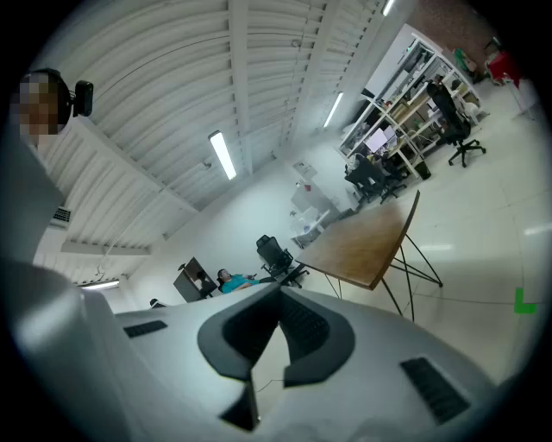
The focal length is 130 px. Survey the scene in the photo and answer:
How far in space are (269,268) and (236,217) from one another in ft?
4.068

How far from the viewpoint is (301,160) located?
3004 mm

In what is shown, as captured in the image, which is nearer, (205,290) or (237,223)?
(205,290)

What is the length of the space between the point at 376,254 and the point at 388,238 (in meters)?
0.080

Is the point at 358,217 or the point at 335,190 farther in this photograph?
the point at 335,190

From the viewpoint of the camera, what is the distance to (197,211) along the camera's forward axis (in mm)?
2459

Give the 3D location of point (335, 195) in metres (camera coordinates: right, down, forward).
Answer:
(1.333, -0.525, 2.862)

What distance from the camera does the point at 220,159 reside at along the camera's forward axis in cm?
158.2

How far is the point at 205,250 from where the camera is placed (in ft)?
7.880

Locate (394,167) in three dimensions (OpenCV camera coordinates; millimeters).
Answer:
(2076, -899, 1781)

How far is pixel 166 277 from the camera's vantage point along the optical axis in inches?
85.06

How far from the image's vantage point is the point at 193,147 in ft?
4.805

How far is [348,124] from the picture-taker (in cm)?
353.9

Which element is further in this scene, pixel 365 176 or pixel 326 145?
pixel 326 145

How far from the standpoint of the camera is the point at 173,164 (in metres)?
1.427

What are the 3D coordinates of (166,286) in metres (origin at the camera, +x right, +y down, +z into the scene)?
(-2.459, 1.499, 2.124)

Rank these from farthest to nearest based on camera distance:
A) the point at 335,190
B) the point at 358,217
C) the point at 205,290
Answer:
1. the point at 335,190
2. the point at 205,290
3. the point at 358,217

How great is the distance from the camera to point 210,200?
260.8 centimetres

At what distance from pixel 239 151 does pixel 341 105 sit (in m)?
3.023

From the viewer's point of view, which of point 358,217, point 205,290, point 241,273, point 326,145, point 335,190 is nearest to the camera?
point 358,217

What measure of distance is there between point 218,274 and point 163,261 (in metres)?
1.535

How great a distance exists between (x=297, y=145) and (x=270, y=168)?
1.006 metres

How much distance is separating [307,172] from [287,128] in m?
1.115
